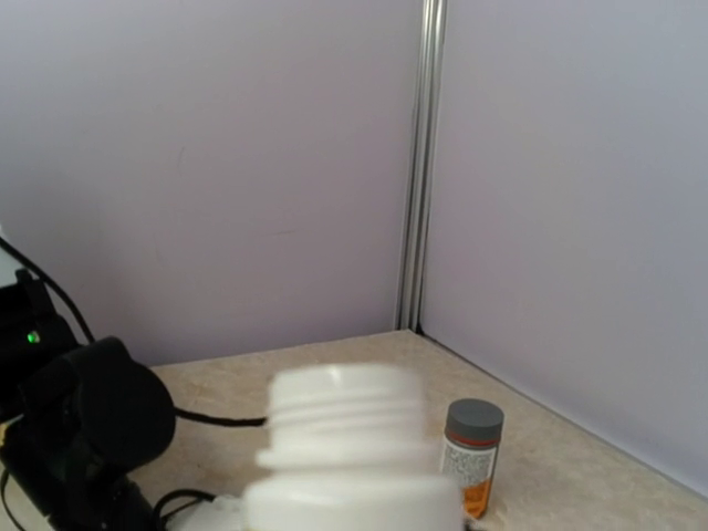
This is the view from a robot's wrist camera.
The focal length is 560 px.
[request] depth of the surface at (238, 102)
Answer in a sentence.
[reply] As far as I can tell, the surface at (238, 102) is 796 mm from the camera.
[request] depth of the surface at (51, 176)
Answer in a sentence.
[reply] As far as I can tell, the surface at (51, 176) is 690 mm from the camera.
[request] depth of the surface at (163, 42)
Answer in a sentence.
[reply] As far as I can tell, the surface at (163, 42) is 718 mm from the camera.
[request] depth of the surface at (201, 447)
Answer in a sentence.
[reply] As far as I can tell, the surface at (201, 447) is 593 mm from the camera.
[request] depth of the surface at (50, 501)
Answer in a sentence.
[reply] As far as I can tell, the surface at (50, 501) is 289 mm from the camera.
